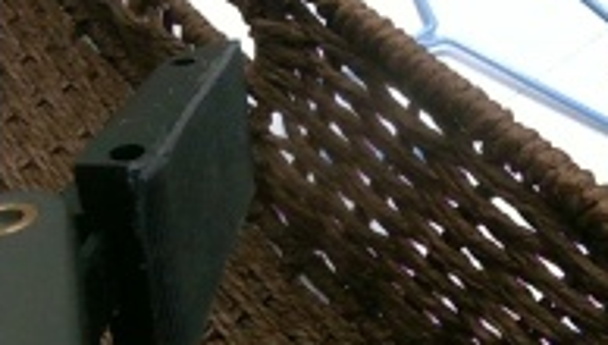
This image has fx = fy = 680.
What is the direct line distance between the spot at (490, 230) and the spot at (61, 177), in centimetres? ~17.2 centimetres
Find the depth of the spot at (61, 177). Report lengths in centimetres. Looks like 26.7 centimetres.
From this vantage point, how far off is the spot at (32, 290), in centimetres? 6.8 centimetres.
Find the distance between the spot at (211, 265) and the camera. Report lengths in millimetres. It's 97 millimetres away.
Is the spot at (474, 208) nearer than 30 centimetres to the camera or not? yep
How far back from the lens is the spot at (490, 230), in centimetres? It's roughly 16.2 centimetres from the lens.
